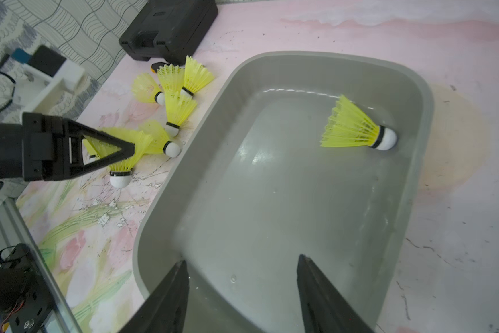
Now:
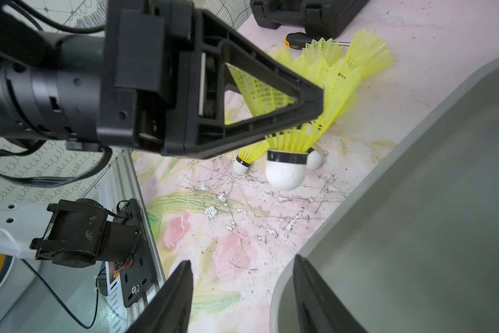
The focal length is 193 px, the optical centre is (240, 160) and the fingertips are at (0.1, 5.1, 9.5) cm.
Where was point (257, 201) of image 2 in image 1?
[141, 194]
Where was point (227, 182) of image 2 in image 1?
[116, 190]
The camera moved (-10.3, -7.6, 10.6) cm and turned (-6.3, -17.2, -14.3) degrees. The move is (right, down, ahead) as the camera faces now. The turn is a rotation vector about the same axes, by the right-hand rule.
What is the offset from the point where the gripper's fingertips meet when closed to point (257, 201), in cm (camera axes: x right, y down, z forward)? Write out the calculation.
In image 1: (141, 194)
Lens distortion: small
Corrected for the turn = (141, 194) rotated by (6.3, 17.2, 14.3) degrees = (204, 154)
Disparity in x = 204 - 257 = -53 px
Pixels from centre = 204 - 240 = -36 px
Depth = (focal length * move right - pixels from centre * move ahead) / disparity = (193 * (-10.3) - (-36) * 10.6) / (-53) = (-1987.9 - (-381.6)) / (-53) = -1606.3 / (-53) = 30.3 cm
Right of the camera ≈ 2.7 cm
Down from the camera ≈ 6.1 cm
From the fingertips = (right, down, depth) - fingertips = (2.7, 6.1, 30.3) - (0.1, 5.1, 9.5) = (2.6, 1.0, 20.8) cm
Would the fingertips close on that exact spot? no
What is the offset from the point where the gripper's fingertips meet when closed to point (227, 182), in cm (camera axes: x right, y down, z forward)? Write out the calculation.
In image 1: (116, 190)
Lens distortion: small
Corrected for the turn = (116, 190) rotated by (6.3, 17.2, 14.3) degrees = (186, 145)
Disparity in x = 186 - 227 = -41 px
Pixels from centre = 186 - 240 = -54 px
Depth = (focal length * move right - pixels from centre * move ahead) / disparity = (193 * (-10.3) - (-54) * 10.6) / (-41) = (-1987.9 - (-572.4)) / (-41) = -1415.5 / (-41) = 34.5 cm
Right of the camera ≈ -2.4 cm
Down from the camera ≈ 3.7 cm
From the fingertips = (right, down, depth) - fingertips = (-2.4, 3.7, 34.5) - (0.1, 5.1, 9.5) = (-2.5, -1.4, 25.0) cm
Would the fingertips close on that exact spot? no
